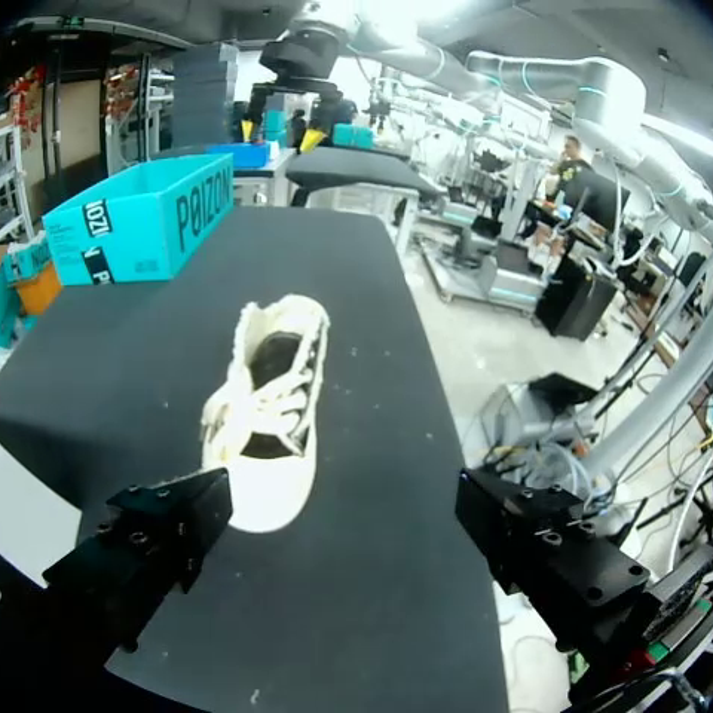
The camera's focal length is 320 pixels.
If this image had been mistakenly mirrored left-to-right, on which side of the shoe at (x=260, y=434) would the teal shoebox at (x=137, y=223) appear, left or right?
Right
Which image half, left or right, should the arm drop a lid in so it is on the other side from the teal shoebox?
Right
A gripper starting at the camera moves straight at a fixed speed. Which of the shoe or the teal shoebox takes more time to reach?
The teal shoebox
Trimming the image from the bottom edge upward, which of the teal shoebox or the shoe stays visible longer?
The teal shoebox
